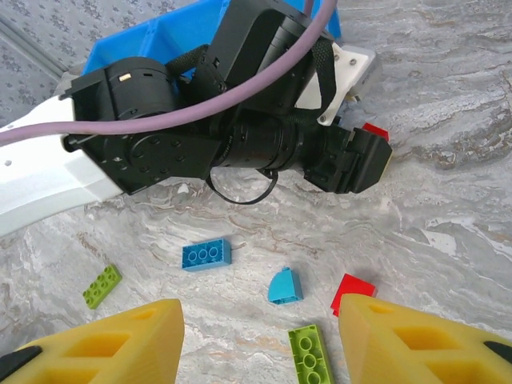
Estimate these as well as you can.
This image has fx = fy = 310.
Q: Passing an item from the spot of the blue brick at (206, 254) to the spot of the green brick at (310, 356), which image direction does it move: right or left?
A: Right
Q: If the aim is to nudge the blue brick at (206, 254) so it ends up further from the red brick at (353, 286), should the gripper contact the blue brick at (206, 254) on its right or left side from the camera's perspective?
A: Right
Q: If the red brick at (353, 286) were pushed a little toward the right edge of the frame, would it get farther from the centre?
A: Yes
